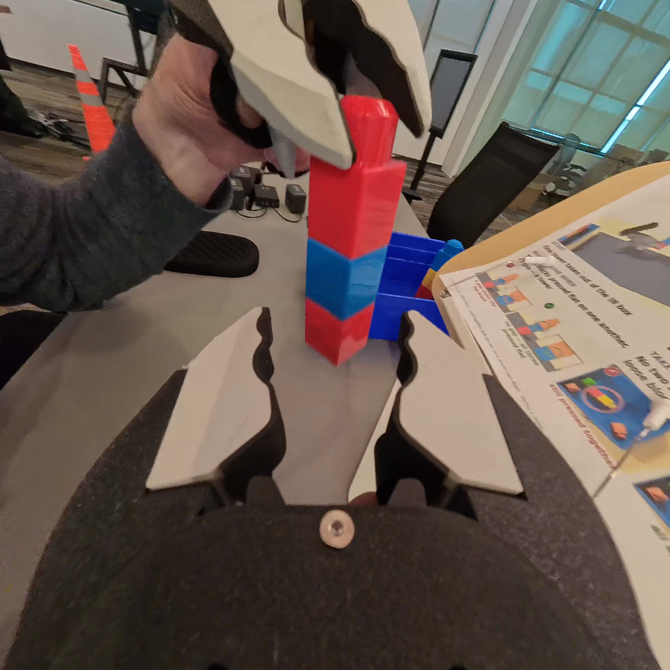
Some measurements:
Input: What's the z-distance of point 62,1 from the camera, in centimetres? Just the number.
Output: 319
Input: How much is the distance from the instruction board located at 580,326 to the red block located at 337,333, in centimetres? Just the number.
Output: 19
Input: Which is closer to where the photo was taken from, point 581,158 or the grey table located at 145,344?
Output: grey table located at 145,344
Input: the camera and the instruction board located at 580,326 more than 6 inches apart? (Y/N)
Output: Y
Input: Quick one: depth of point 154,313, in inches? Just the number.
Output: 16
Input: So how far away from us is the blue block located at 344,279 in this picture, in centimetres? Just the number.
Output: 14
